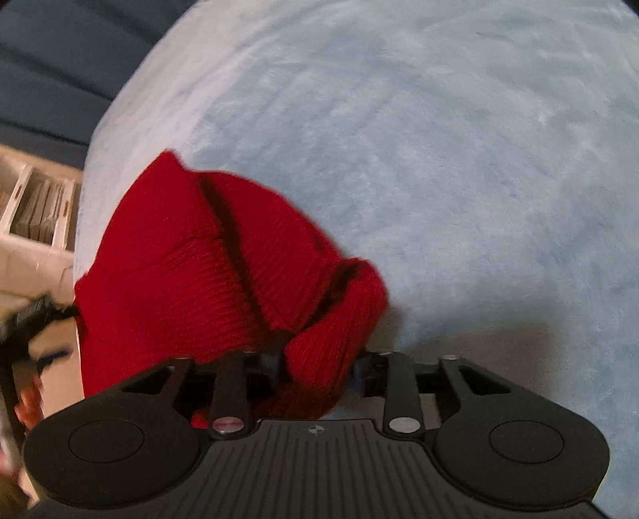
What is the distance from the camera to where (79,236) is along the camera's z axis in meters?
0.58

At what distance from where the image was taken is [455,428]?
0.05 meters

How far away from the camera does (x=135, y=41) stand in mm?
719

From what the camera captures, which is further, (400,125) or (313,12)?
(313,12)

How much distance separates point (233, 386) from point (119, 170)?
1.865ft

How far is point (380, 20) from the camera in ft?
0.55

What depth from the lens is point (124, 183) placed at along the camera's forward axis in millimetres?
403

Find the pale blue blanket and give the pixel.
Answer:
(460, 160)

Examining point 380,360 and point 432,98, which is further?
point 432,98

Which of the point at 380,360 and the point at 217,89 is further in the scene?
the point at 217,89

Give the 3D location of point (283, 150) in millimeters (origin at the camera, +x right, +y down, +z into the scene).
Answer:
(-23, -70, 182)

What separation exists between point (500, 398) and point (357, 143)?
0.443ft

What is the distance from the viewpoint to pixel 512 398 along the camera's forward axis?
0.06 m

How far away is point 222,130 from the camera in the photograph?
0.24 meters

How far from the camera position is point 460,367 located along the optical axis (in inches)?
3.10

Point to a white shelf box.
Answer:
[36, 216]

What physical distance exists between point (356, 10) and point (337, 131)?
14.3 centimetres

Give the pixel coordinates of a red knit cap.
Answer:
[200,260]

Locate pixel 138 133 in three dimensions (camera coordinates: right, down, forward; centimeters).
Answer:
(-34.6, -24.3, 45.9)
